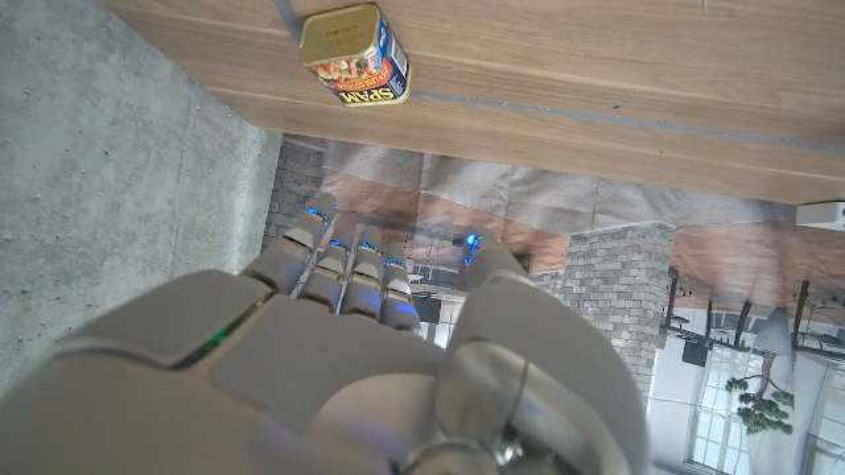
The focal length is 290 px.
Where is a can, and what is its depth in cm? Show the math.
Pixel: (353, 57)
Edge pixels: (311, 69), (401, 48)
Size in the image = √((401 - 311)² + (69 - 48)²) = 92 px
True size ≈ 9.6 cm
Distance = focal length × true size / size in the image = 290 × 9.6 / 92 = 30.3 cm
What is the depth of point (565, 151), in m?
0.56
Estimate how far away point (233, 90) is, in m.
0.50
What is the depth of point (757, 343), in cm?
76.0
